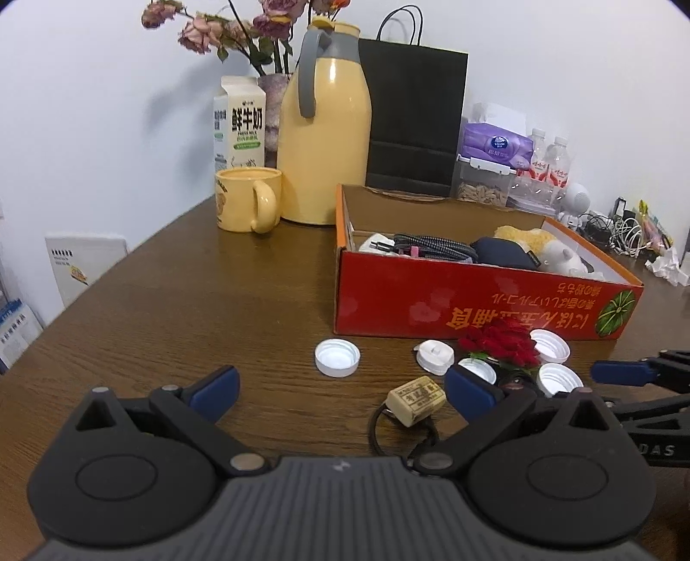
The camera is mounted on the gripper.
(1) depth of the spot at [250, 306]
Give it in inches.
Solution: 10.7 in
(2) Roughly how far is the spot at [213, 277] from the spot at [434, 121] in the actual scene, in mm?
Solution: 460 mm
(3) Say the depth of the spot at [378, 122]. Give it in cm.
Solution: 52.3 cm
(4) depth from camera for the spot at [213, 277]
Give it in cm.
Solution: 31.0 cm
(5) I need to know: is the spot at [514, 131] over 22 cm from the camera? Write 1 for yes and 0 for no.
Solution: 1
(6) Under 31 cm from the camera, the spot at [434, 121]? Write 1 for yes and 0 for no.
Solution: 0
